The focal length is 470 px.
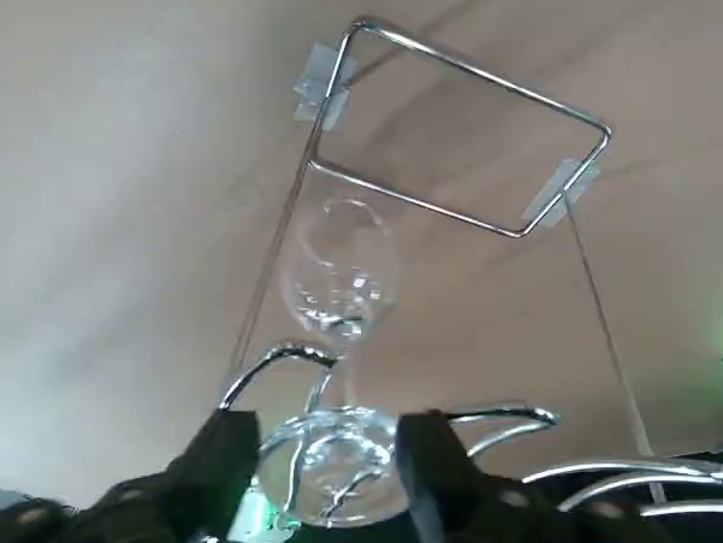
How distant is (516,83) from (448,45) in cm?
5.3

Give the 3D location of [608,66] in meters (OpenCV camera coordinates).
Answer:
(0.158, -0.131, 0.295)

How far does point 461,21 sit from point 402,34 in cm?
3.7

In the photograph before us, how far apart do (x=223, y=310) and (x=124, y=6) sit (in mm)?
316

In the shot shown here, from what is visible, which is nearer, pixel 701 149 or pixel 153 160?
pixel 701 149

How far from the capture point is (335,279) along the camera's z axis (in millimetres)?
470

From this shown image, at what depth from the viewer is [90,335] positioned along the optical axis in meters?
0.598

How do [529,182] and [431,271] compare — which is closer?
[529,182]

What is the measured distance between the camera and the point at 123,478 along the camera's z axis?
3.496 feet

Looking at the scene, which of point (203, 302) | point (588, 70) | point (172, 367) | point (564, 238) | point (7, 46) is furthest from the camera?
point (172, 367)

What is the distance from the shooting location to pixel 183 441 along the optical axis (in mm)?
842

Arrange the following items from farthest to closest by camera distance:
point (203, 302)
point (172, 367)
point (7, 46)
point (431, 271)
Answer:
1. point (172, 367)
2. point (203, 302)
3. point (431, 271)
4. point (7, 46)

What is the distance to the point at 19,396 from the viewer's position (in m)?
0.769

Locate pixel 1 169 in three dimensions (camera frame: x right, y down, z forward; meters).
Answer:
(-0.314, -0.089, 0.406)

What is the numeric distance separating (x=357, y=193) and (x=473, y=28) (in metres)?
0.152

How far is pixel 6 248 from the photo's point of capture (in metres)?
0.486

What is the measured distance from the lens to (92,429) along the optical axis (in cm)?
84.6

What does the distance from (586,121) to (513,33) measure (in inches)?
3.33

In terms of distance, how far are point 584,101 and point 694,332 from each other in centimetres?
31.9

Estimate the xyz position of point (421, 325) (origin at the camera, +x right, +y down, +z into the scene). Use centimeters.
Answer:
(6.7, 6.0, 51.6)

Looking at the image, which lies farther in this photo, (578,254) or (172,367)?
(172,367)

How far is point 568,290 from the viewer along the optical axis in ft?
1.486

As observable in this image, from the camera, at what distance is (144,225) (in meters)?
0.441
